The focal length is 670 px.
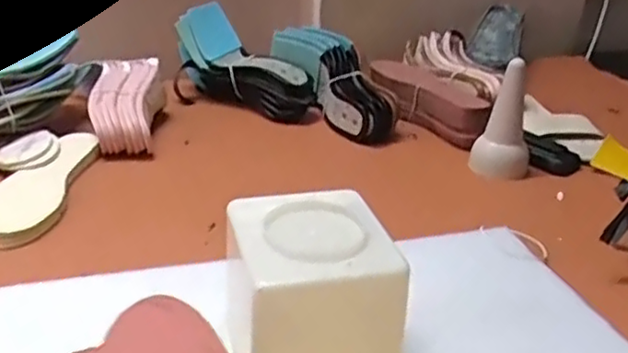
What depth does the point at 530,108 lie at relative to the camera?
35.85 inches

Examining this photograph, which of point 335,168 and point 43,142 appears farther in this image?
point 335,168

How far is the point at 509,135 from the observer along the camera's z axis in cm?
75.7

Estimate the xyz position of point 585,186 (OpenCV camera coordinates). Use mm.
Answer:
(300, 11, 737)

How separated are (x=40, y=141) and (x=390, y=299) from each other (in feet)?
1.75

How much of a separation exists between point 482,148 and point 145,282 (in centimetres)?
43.2

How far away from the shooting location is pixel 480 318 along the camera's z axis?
56.6 cm

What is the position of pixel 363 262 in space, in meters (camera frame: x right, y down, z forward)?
(0.030, 0.052, 0.403)

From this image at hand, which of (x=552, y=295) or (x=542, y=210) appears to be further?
(x=542, y=210)

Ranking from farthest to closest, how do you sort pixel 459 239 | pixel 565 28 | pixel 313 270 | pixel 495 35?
pixel 565 28
pixel 495 35
pixel 459 239
pixel 313 270

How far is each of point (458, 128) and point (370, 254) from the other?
445 millimetres

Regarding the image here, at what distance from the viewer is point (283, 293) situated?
383 millimetres

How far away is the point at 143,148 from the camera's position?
0.78 metres

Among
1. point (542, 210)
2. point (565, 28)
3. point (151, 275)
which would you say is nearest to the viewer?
point (151, 275)

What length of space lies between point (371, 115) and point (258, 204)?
0.40 meters

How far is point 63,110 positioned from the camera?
2.793ft

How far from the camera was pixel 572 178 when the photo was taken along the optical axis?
0.76m

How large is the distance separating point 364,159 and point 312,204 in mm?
466

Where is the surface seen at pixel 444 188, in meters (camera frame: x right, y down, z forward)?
(0.166, 0.016, 0.851)

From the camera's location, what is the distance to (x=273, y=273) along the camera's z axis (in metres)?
0.41

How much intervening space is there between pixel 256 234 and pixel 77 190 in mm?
355

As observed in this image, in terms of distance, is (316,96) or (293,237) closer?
(293,237)

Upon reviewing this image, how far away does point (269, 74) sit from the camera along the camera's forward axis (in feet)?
2.90
